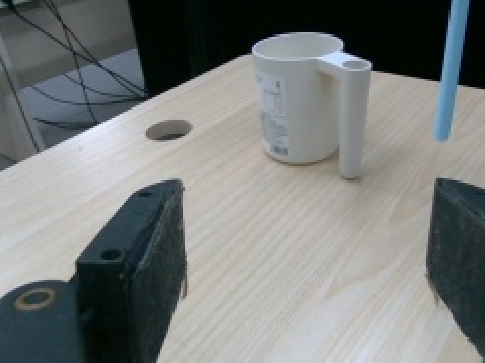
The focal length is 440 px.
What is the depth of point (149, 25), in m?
1.372
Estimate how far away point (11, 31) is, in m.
1.370
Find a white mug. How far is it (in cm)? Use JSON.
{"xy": [311, 78], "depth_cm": 33.8}
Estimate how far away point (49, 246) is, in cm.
32.2
